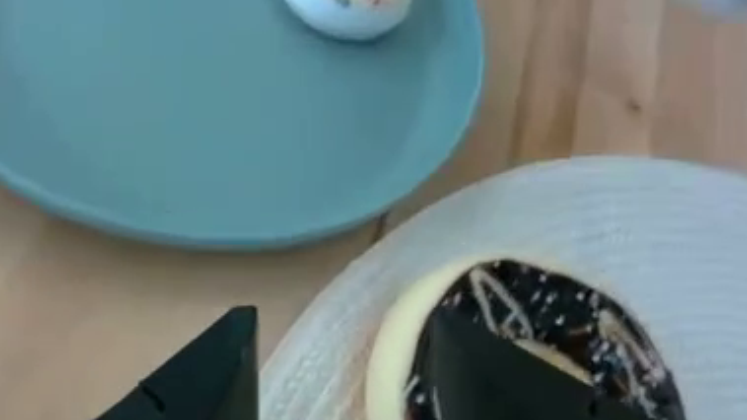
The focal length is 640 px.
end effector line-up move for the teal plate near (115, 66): 7.0 cm to the left; 3.5 cm up
